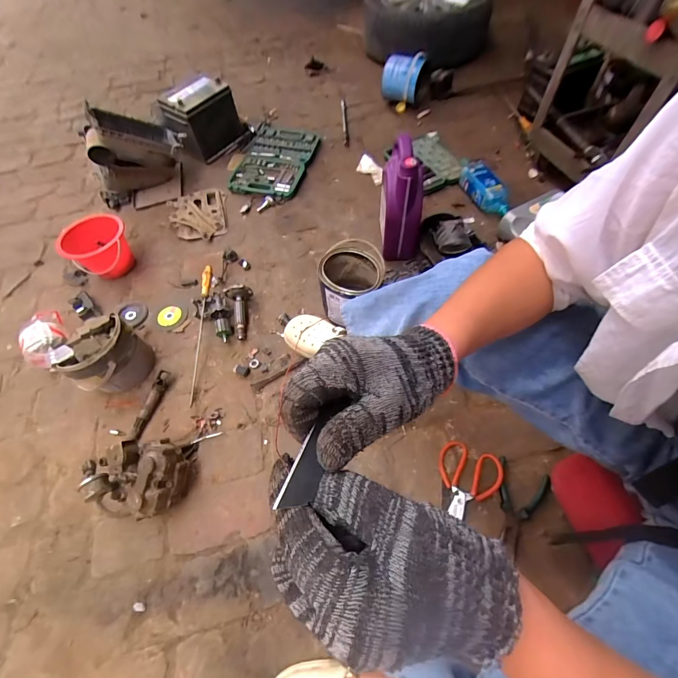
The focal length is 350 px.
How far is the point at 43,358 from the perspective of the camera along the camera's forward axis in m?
0.872

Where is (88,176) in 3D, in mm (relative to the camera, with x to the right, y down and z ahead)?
(-892, -579, 1234)

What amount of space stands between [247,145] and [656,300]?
1347mm

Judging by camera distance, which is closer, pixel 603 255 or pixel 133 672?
pixel 603 255

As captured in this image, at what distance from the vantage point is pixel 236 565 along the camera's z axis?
66.2cm

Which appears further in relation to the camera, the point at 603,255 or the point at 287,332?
the point at 287,332

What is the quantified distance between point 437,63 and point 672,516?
63.79 inches

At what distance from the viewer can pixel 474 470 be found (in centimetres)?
72.5

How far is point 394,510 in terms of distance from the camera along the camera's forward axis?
0.178 metres

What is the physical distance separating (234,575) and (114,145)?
3.787 ft

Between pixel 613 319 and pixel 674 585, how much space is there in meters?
0.258

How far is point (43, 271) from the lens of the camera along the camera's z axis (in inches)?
40.94

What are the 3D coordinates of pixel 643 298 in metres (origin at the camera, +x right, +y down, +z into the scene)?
(0.223, -0.030, 0.254)

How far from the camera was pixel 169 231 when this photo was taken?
108.5 centimetres

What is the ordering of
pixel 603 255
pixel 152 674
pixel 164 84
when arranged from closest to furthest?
pixel 603 255 → pixel 152 674 → pixel 164 84

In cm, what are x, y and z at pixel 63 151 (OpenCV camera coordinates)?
(-105.2, -71.4, 132.5)

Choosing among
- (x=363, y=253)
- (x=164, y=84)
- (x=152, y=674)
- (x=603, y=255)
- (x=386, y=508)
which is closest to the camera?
(x=386, y=508)

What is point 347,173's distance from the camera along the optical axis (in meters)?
1.230

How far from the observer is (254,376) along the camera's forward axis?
2.834 ft

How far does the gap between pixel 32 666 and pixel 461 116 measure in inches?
74.55

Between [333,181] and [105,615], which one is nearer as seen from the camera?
[105,615]

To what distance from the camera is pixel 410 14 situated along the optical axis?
145.6 centimetres

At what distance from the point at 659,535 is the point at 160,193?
1430mm
